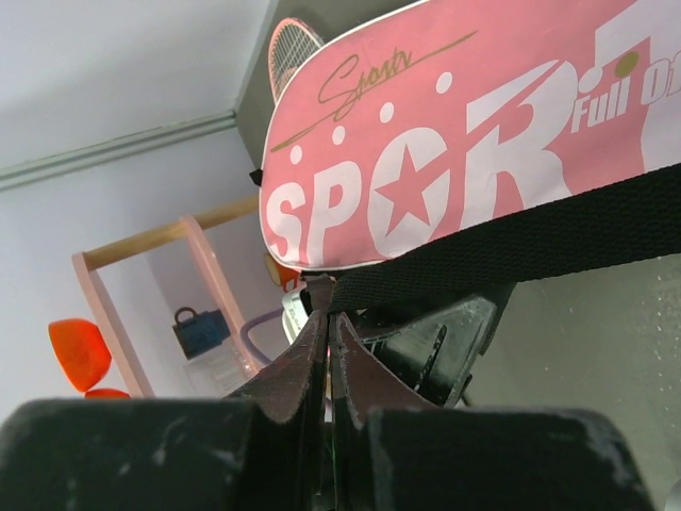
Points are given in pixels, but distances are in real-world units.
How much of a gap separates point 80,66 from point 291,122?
13.28 inches

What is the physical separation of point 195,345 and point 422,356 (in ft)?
1.628

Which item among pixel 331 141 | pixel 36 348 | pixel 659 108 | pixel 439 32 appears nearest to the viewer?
pixel 659 108

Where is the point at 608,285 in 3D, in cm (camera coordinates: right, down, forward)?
(19.8, 2.0, 30.5)

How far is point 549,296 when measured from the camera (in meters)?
0.355

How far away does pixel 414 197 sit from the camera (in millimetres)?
312

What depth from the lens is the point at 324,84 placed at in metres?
0.408

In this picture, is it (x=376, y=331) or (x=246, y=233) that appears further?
(x=246, y=233)

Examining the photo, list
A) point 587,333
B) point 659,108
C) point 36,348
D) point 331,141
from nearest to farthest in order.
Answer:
point 659,108 < point 587,333 < point 331,141 < point 36,348

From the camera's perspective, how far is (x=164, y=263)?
0.840m

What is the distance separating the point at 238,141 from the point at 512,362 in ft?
2.442

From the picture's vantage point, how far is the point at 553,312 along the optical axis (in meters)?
0.359

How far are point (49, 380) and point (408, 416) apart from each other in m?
0.905

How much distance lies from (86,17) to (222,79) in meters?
0.286

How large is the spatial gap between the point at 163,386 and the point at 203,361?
0.184 meters

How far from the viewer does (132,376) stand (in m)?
0.567

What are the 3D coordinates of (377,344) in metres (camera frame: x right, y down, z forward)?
(0.026, 0.060, 0.292)

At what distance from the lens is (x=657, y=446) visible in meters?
0.324

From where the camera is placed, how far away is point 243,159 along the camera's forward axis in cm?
92.9

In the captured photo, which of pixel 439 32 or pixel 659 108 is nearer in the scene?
pixel 659 108

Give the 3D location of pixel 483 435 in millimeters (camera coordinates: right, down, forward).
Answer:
(11, 14, 32)

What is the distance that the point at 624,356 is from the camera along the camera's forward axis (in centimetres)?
31.7

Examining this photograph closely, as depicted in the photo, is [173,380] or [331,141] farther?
[173,380]
